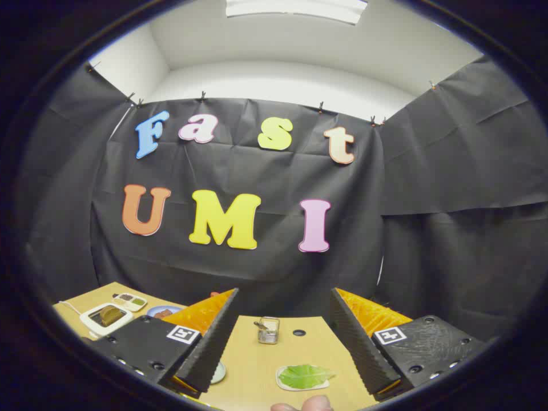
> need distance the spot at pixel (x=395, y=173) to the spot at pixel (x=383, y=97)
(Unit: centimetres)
Approximately 93.2 centimetres.
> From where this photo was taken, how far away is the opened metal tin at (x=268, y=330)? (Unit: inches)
Approximately 21.8 inches.
